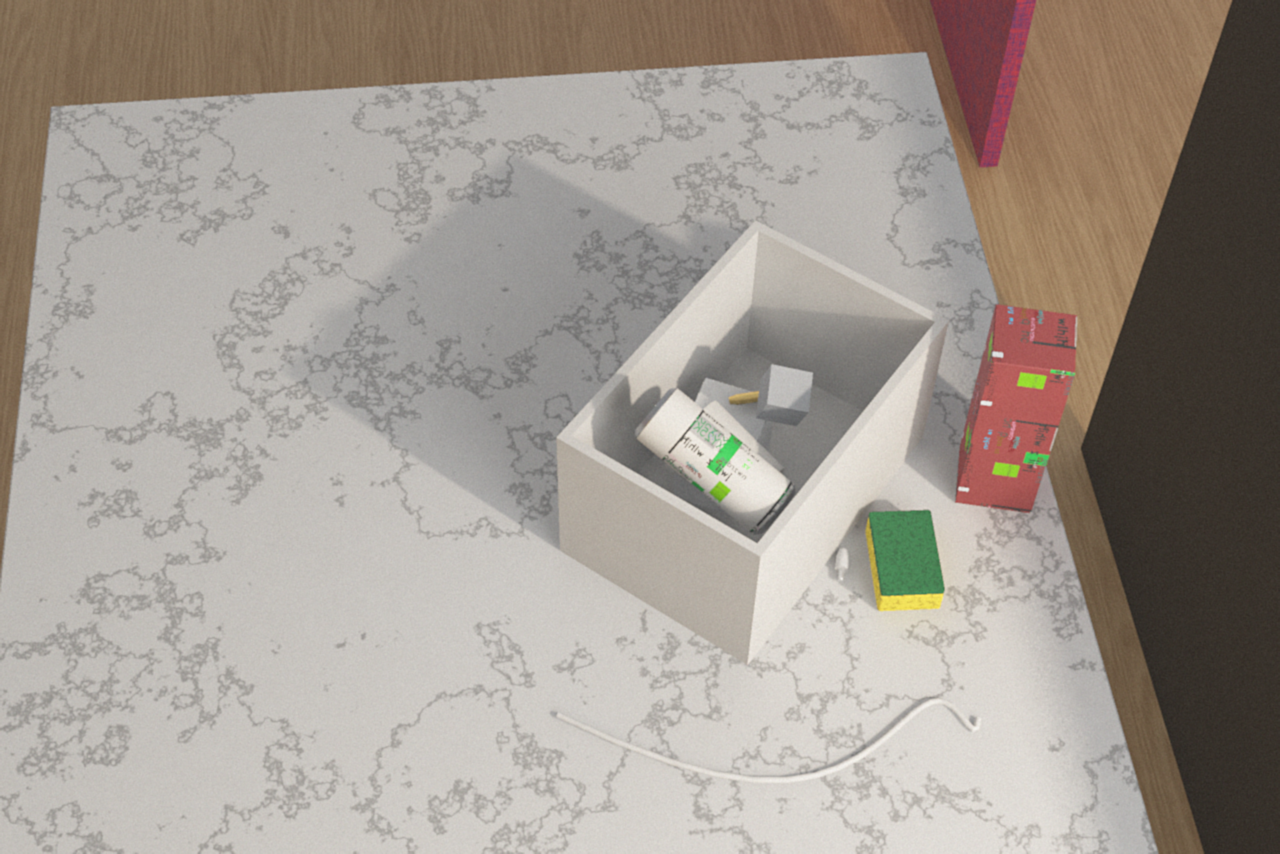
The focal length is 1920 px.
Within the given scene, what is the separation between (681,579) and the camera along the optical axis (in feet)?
5.293

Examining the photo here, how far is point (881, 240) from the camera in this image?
1.945m

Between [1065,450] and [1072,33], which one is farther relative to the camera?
[1072,33]

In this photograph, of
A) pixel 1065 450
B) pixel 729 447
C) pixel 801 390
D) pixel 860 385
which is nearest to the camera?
pixel 729 447

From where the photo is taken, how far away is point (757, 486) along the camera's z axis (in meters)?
1.551

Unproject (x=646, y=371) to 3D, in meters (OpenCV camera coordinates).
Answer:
(0.006, -0.048, 1.653)

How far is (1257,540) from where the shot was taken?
85.15 inches

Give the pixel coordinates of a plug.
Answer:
(842, 563)

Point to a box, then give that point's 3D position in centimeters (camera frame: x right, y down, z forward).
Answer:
(1016, 407), at (32.0, -1.7, 162.8)

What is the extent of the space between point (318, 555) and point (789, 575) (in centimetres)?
42.1

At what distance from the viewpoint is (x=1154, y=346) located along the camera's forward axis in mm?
2447

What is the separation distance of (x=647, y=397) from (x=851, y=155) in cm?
47.2

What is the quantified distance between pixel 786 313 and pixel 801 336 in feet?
0.090

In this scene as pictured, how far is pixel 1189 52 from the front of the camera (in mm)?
3300

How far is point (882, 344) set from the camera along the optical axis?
1723 mm

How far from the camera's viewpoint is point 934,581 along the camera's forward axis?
5.456 ft

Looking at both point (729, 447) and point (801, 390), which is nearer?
point (729, 447)

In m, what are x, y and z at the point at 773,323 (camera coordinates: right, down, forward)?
(0.125, -0.097, 1.800)

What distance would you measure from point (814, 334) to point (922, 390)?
0.126 meters
